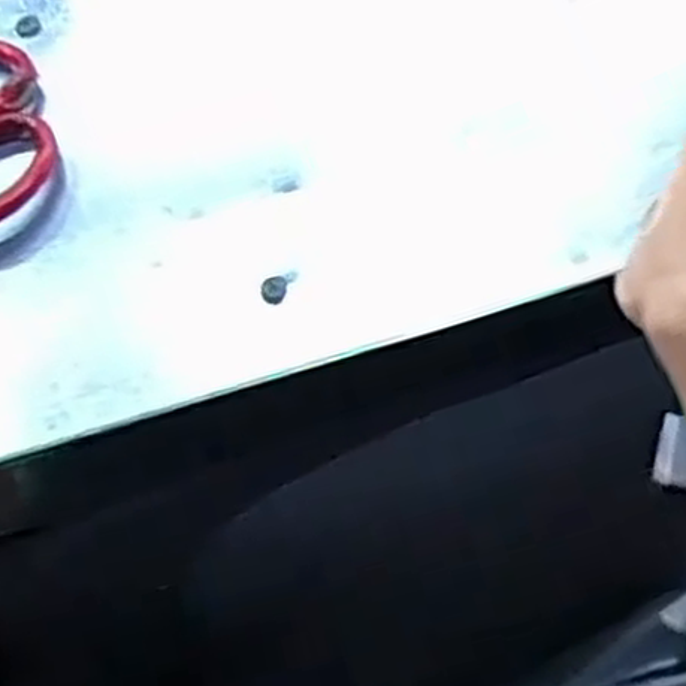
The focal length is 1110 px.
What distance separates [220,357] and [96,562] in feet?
0.320

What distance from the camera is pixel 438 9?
557 mm

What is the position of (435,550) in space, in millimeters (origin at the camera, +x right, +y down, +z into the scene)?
(35, 77, 428)

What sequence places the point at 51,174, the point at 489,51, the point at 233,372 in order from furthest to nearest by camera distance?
1. the point at 489,51
2. the point at 51,174
3. the point at 233,372

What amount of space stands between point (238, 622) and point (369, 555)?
0.054 metres

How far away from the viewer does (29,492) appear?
0.419 meters

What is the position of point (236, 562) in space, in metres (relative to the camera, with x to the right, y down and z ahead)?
(-0.039, 0.080, 0.421)

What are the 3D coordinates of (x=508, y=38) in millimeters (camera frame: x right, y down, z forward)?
(87, -160, 571)

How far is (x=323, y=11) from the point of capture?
1.776 feet

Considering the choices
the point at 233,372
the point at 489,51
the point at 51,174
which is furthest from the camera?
the point at 489,51

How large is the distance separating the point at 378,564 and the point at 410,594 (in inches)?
0.63

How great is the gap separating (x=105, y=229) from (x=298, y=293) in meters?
0.085

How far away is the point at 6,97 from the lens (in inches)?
18.16

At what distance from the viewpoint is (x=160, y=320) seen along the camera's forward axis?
0.423 m

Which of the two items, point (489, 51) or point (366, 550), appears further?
point (489, 51)

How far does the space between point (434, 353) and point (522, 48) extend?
0.225 metres

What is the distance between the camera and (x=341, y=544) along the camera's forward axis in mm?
426

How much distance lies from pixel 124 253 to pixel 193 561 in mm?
120

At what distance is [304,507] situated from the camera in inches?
16.67

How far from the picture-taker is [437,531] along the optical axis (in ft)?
1.405

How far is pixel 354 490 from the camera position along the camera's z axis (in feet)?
1.395

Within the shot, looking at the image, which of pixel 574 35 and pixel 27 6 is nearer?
pixel 27 6

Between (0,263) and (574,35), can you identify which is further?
(574,35)
